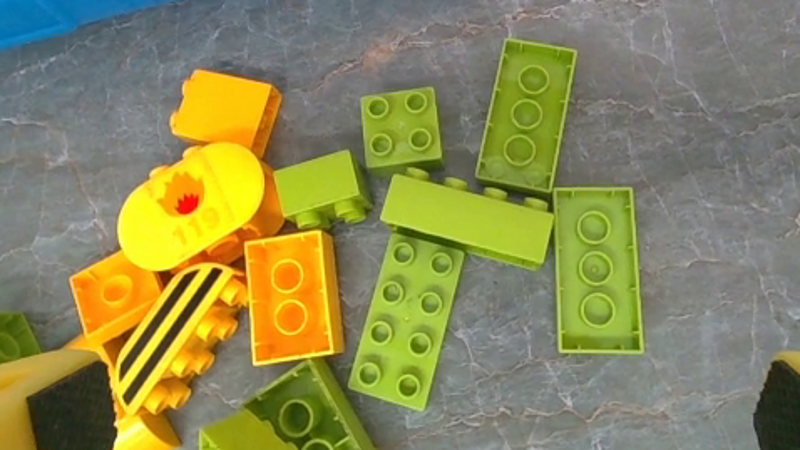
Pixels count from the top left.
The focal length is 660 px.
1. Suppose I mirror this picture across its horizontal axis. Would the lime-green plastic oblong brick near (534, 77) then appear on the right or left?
right
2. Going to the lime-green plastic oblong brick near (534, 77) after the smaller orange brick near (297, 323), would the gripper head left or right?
right
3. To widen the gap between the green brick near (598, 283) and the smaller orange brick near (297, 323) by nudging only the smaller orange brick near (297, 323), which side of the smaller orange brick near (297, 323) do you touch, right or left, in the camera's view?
right
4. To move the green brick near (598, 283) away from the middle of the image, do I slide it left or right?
right
